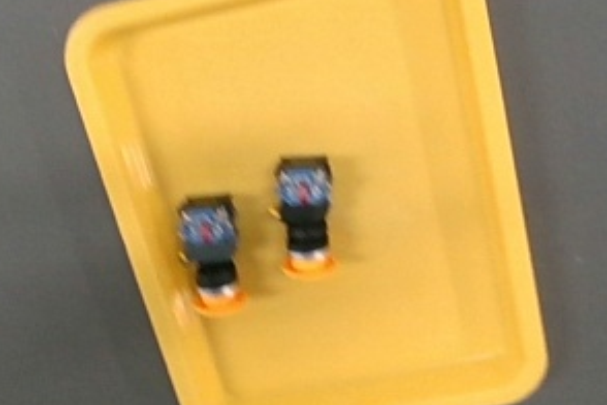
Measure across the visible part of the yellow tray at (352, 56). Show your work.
True size ≈ 26.1 cm
Edges: (127, 245), (511, 155)
Size in pixels = sqrt((511 - 127)^2 + (245 - 155)^2) = 394 px
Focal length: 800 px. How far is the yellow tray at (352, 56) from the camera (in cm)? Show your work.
Depth = focal length * true size / size in pixels = 800 * 26.1 / 394 = 53.0 cm
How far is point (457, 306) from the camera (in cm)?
57.8
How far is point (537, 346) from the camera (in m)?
0.552
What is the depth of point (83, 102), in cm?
51.2
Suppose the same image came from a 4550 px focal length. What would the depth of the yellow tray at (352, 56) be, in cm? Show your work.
Depth = focal length * true size / size in pixels = 4550 * 26.1 / 394 = 301.4 cm
